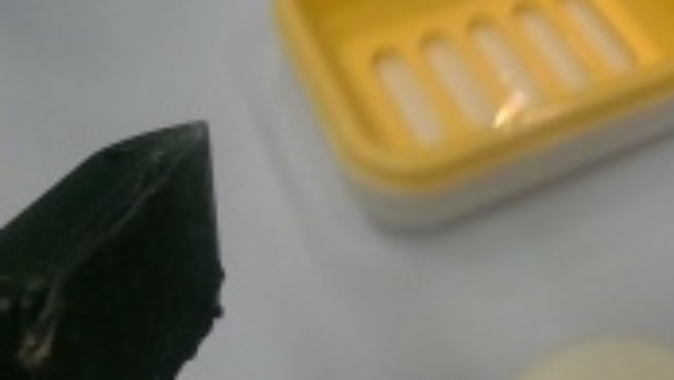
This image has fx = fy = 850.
The camera is separated from the dish at <509, 32> by 27.6 centimeters.
Pixel <397, 191> lies at roughly 22.4 centimeters from the camera.
Of pixel <548, 358> and pixel <431, 230>, the one in front from the camera's view is pixel <548, 358>.
Along the camera's viewing axis, pixel <466, 153> is 22.0 centimeters out.
Measured from the camera, pixel <191, 141> is 8.5 centimeters away.
Seen from the camera, pixel <60, 358> lies at a depth of 6.7 centimeters.
The distance from the camera to pixel <493, 137> is 22.1 centimeters.
The distance of pixel <397, 191> from the dish at <509, 32> is about 8.6 centimeters.
